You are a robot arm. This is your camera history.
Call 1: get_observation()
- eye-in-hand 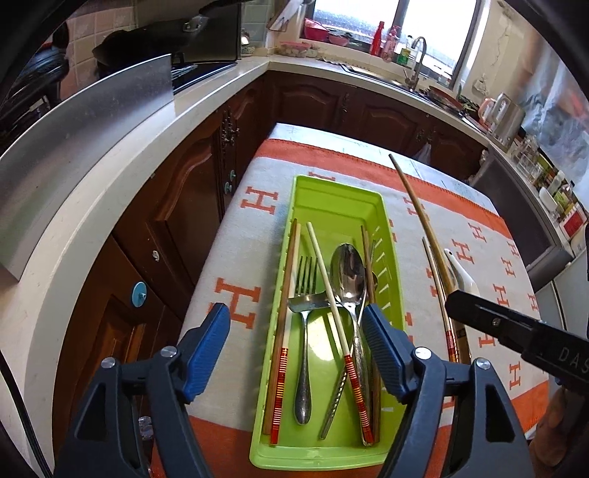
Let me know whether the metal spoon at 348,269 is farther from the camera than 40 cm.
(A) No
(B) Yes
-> (A)
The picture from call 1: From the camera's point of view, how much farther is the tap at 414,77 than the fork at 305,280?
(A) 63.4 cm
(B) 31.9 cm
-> (A)
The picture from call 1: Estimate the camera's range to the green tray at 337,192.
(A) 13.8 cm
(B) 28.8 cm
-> (B)
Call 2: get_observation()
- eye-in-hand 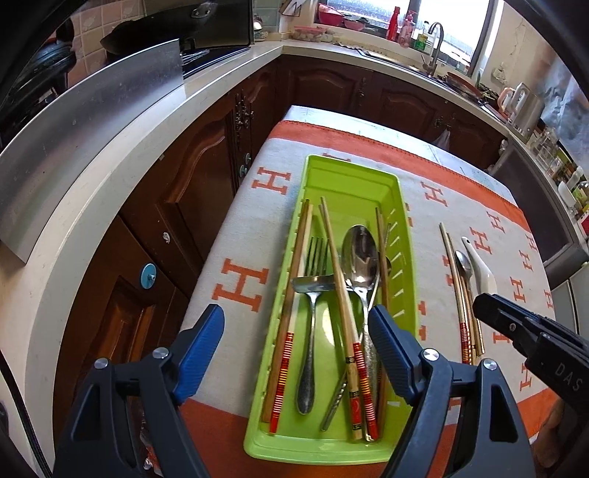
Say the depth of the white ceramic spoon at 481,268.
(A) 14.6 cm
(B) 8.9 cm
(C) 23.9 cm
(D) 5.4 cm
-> (C)
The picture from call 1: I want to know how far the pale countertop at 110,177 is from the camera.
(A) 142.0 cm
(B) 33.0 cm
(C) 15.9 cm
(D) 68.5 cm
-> (C)
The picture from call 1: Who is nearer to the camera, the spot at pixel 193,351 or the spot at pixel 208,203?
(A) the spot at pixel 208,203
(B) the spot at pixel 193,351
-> (B)
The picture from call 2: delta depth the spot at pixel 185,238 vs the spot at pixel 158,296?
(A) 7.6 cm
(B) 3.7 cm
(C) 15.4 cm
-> (A)
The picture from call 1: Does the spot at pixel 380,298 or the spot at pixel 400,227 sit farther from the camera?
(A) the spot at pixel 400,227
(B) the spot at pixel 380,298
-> (A)
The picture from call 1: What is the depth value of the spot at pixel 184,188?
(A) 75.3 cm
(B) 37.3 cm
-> (B)
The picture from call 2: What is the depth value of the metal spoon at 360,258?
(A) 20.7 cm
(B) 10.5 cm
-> (A)
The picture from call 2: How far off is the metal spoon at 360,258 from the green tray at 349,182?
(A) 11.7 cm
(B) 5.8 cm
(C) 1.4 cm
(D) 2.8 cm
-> (A)
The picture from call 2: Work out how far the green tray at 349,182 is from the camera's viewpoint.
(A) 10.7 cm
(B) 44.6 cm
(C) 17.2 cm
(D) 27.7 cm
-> (D)
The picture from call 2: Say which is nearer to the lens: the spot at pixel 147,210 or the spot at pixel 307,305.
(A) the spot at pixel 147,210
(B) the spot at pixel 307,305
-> (B)
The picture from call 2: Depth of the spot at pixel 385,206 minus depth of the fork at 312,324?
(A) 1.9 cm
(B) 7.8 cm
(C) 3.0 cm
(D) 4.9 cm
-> (B)
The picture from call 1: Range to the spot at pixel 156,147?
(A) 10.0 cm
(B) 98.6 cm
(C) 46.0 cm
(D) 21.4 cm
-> (D)
